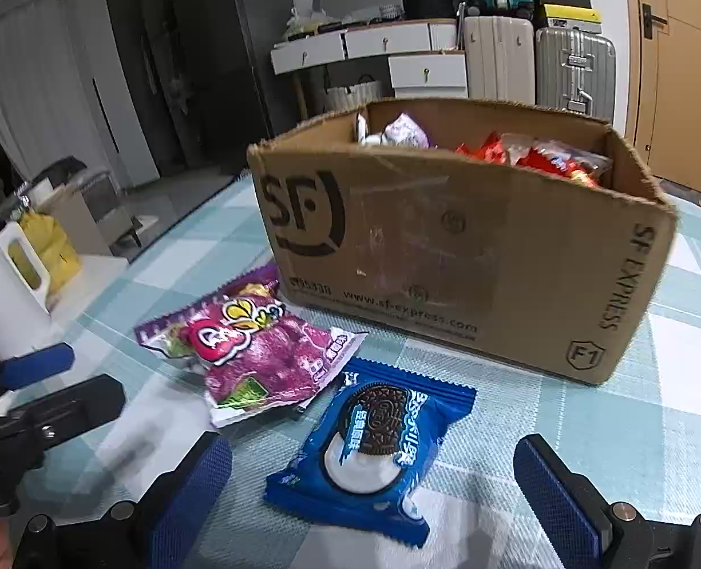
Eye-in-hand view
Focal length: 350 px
* **the spot at column 472, row 440 camera range:** 0.155 m
* **the spot at column 153, row 201 depth value:** 2.598 m
* **the spot at column 543, row 194 depth (from camera):** 0.120 m
* **measured depth of the spot at column 212, row 178:** 2.639 m
* **closer one (the spot at column 420, row 518, the spot at column 341, row 255):** the spot at column 420, row 518
